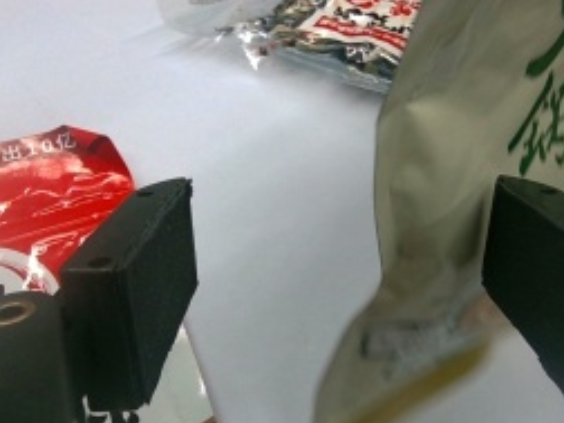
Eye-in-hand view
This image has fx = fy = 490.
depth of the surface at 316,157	23.0 centimetres
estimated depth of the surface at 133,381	7.9 centimetres
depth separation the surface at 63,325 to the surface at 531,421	7.5 centimetres
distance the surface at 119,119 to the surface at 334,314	14.6 centimetres
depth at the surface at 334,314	17.3 centimetres
